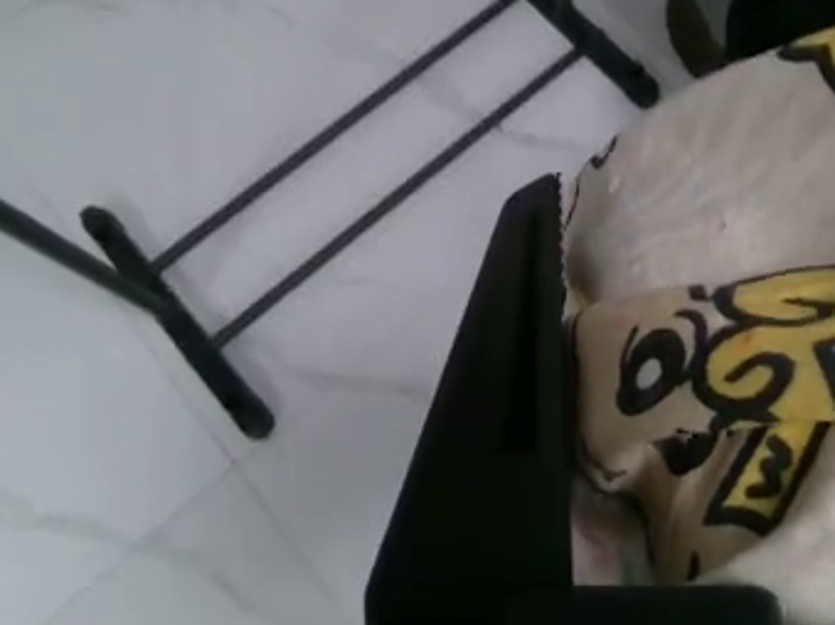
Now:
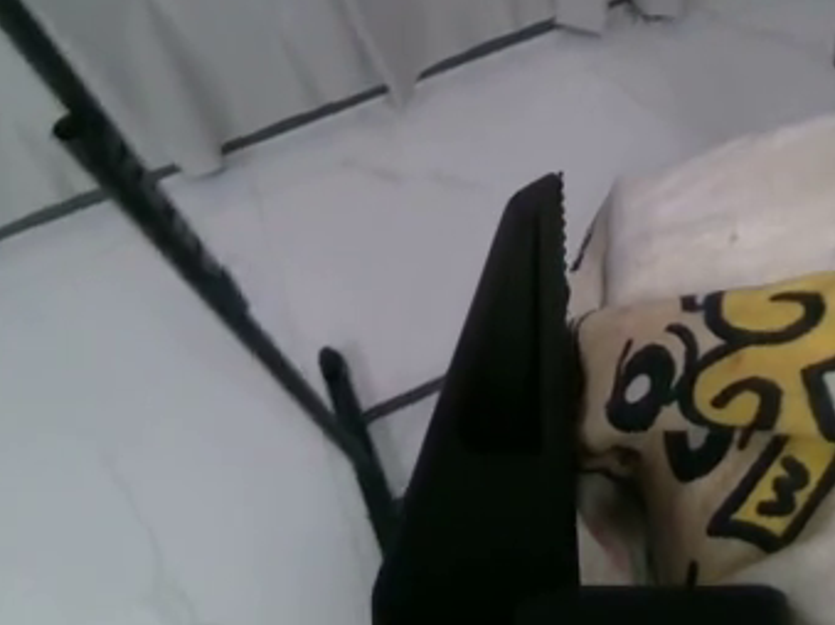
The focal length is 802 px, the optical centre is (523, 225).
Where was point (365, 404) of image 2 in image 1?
[151, 255]
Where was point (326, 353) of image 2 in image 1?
[89, 213]
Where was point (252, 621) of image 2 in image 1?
[95, 494]
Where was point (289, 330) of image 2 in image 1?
[37, 198]
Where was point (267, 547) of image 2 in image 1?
[87, 422]
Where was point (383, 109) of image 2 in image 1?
out of view
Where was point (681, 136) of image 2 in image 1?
out of view
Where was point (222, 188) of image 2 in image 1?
out of view
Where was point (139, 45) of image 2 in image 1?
out of view
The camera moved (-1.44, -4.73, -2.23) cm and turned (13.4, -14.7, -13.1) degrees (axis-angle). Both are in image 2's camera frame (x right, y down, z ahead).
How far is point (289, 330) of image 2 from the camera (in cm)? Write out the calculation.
Match in image 1: (37, 198)
Lens distortion: small
Corrected for the turn = (37, 198) rotated by (-13.4, 14.7, 13.1) degrees = (279, 302)
Shift in y = 302 - 330 = -28 px
Pixels from centre = 302 - 225 = 77 px
Depth = (focal length × move down - pixels from centre × move ahead) / shift = (802 × (-4.73) - 77 × (-2.23)) / (-28) = (-3793.46 - (-171.71)) / (-28) = -3621.75 / (-28) = 129.3 cm
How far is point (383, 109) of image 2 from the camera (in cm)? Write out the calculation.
Match in image 1: out of view, so can't triangulate
Depth ≈ 154.0 cm
